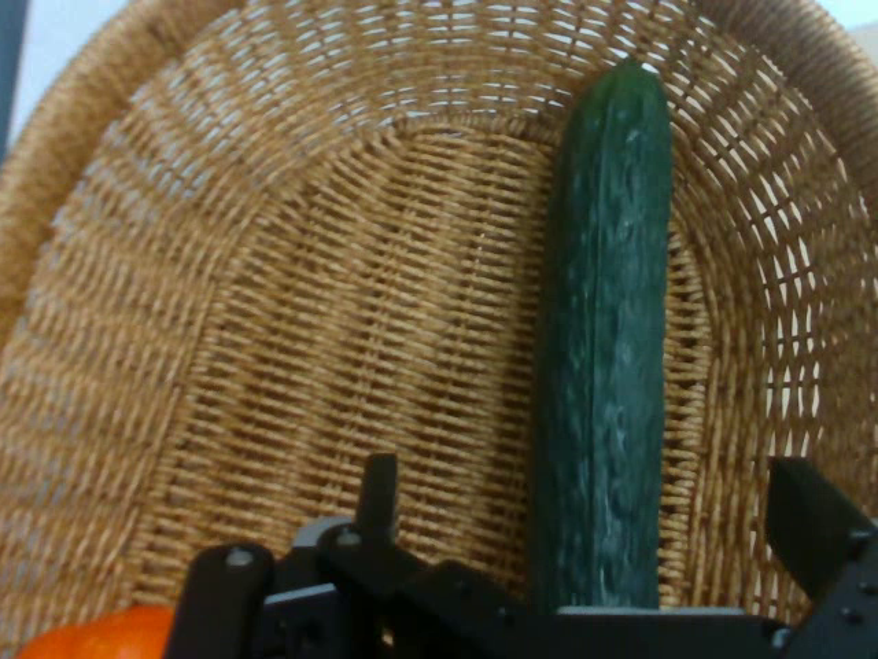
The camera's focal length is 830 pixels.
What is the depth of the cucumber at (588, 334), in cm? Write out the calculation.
Real size: about 3.6 cm
Endpoints: (543, 333), (665, 338)
Size in the image = sqrt((665 - 543)^2 + (338 - 333)^2) = 122 px
Depth = focal length * real size / size in the image = 830 * 3.6 / 122 = 24.5 cm
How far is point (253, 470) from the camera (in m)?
0.272
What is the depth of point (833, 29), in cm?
23.5
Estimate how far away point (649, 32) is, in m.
0.279
